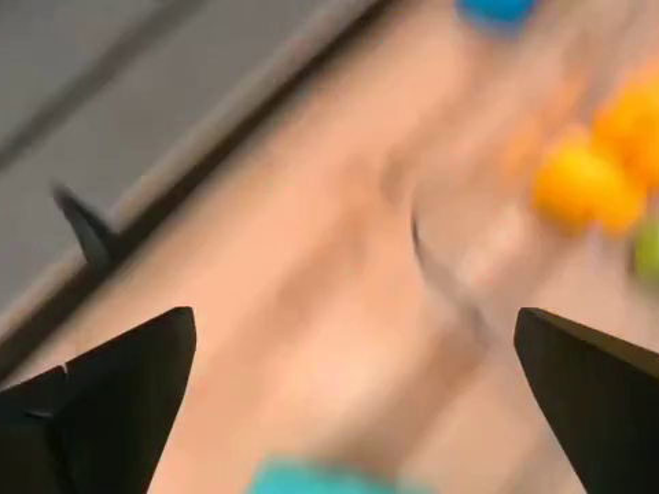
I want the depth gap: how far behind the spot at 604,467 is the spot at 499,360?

Approximately 17.7 cm.

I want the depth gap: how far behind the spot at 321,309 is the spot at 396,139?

Approximately 4.5 cm.

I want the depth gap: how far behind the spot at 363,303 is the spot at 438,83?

Approximately 6.2 cm.

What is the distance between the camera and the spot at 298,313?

Approximately 28.3 cm.

